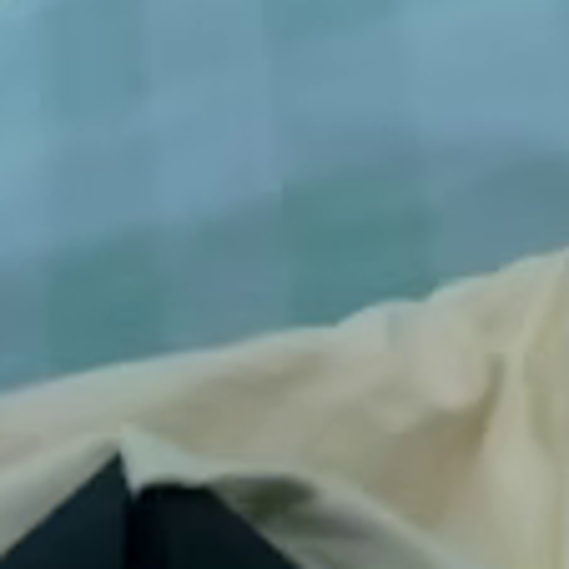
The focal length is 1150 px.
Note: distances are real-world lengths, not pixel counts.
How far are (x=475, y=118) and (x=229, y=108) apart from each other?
73mm

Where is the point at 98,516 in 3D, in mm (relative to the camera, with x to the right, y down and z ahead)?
(-26, 33, 163)

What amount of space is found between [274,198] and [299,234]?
0.013 metres

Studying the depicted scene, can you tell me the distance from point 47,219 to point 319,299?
0.095 meters

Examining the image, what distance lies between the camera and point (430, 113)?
300 millimetres

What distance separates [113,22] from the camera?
34.9cm

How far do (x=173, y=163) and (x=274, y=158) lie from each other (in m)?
0.030

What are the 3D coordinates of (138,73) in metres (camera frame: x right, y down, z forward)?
(-0.044, -0.064, 0.346)

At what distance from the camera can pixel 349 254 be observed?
1.019 feet

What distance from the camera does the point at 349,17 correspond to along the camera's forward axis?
1.028 ft

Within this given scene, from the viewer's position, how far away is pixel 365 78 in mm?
309

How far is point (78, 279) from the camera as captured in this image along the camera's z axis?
344 mm

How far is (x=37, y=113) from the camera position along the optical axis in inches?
14.18

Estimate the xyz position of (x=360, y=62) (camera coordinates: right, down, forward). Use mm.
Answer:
(20, -59, 310)

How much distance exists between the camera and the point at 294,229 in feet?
1.043

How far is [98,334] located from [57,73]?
0.284 feet

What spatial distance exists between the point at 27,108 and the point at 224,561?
0.801 feet

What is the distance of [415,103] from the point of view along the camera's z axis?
0.302 meters
